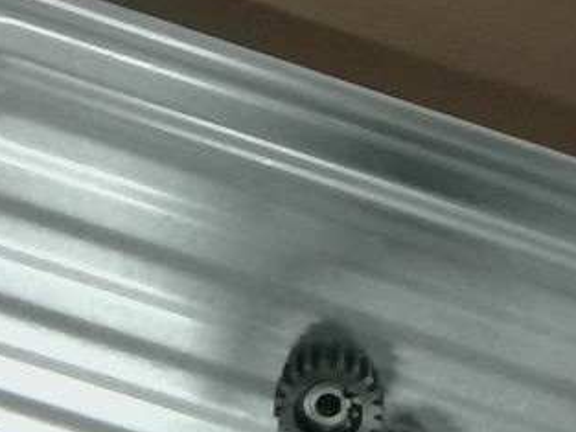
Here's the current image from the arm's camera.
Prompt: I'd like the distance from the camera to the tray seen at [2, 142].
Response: roughly 173 mm

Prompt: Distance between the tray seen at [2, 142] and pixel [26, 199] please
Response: roughly 12 mm

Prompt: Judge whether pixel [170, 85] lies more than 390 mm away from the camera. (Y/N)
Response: N

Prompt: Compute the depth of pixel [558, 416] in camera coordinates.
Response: roughly 175 mm

